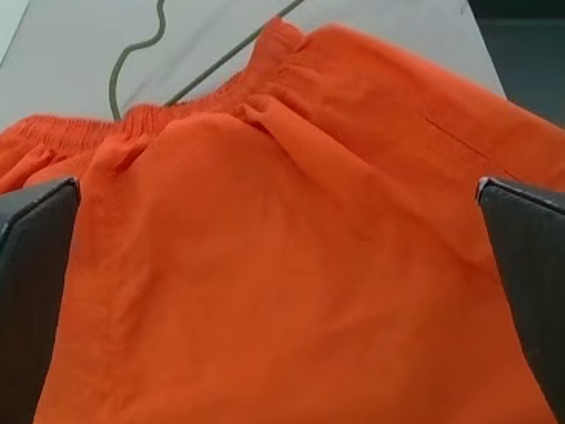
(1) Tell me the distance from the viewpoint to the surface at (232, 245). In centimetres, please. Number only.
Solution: 31.1
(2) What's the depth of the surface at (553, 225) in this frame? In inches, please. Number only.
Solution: 3.5
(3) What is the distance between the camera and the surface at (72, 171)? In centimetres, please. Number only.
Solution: 35.6
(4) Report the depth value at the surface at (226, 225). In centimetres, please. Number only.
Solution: 31.8
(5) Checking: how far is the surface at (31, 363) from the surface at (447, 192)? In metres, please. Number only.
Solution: 0.240
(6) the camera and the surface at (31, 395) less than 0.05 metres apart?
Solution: no
